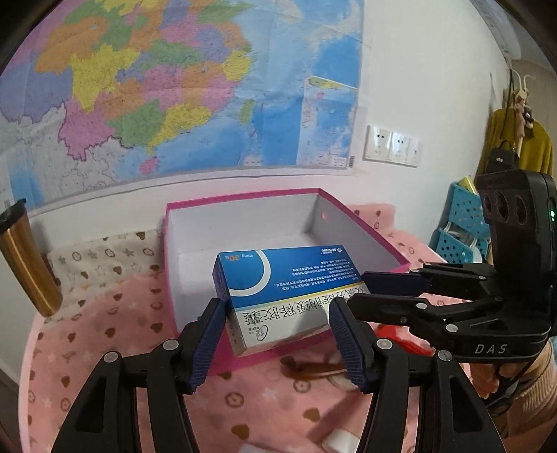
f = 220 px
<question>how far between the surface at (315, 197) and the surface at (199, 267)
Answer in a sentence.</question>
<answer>From the surface at (315, 197) to the surface at (199, 267) it is 254 millimetres.</answer>
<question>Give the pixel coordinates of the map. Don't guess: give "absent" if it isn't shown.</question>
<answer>(171, 84)</answer>
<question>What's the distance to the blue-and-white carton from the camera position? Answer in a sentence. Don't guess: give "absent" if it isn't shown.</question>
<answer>The blue-and-white carton sits 129 millimetres from the camera.</answer>
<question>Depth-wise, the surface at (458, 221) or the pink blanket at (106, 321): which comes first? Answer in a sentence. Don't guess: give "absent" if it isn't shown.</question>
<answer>Between the surface at (458, 221) and the pink blanket at (106, 321), the one that comes first in depth is the pink blanket at (106, 321).</answer>
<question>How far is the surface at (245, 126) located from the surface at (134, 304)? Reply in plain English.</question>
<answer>Straight-line distance, the surface at (245, 126) to the surface at (134, 304): 339 millimetres.</answer>
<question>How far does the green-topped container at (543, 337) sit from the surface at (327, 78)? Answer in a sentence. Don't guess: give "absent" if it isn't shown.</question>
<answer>absent</answer>
